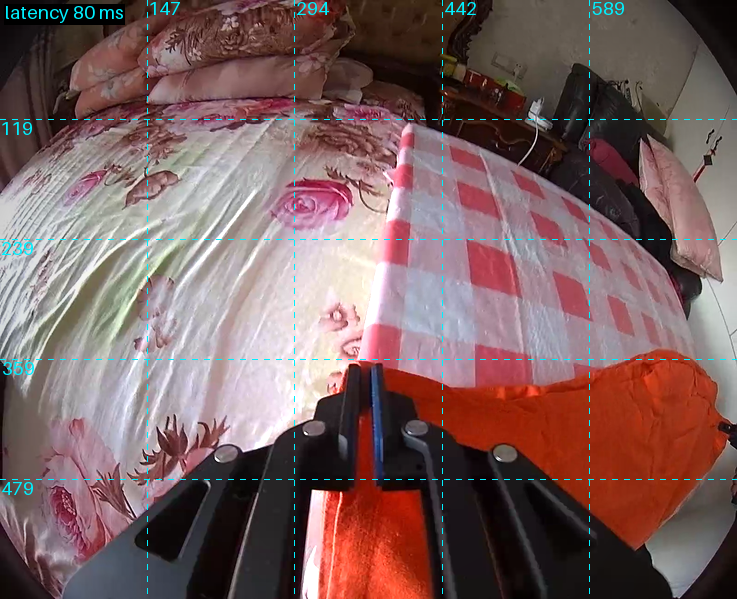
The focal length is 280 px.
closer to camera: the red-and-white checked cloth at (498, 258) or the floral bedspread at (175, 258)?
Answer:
Looks like the red-and-white checked cloth.
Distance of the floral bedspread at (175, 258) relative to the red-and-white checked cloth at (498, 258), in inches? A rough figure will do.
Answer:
Best guess: 16 in.
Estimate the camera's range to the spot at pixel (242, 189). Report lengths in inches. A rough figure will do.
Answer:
Maybe 17 in.
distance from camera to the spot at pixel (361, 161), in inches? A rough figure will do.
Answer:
It's roughly 22 in from the lens.
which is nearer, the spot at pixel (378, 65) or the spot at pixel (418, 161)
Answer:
I'd say the spot at pixel (418, 161).
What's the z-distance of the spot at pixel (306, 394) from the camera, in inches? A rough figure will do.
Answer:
Approximately 11 in.
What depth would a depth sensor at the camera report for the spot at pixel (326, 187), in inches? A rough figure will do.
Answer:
19 in from the camera.
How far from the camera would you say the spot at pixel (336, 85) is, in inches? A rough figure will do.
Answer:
Estimated at 30 in.
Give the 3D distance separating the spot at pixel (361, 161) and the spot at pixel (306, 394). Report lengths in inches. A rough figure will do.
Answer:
Approximately 19 in.
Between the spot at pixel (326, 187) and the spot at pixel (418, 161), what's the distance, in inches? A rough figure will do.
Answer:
8 in
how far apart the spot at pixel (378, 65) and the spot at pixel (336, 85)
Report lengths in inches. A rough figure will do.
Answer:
Straight line: 16 in.
